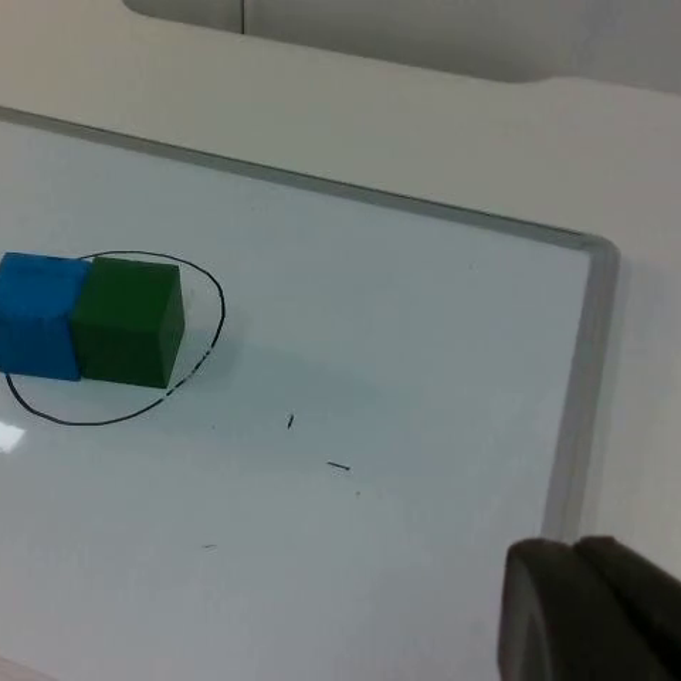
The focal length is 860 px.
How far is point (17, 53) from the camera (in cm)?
71.4
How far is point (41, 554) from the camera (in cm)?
40.7
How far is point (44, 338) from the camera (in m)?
0.455
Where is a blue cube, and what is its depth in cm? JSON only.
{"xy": [33, 291], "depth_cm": 45.4}
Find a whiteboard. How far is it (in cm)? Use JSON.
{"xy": [412, 344], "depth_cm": 49.4}
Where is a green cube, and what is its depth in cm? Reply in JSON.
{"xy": [128, 325], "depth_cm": 44.0}
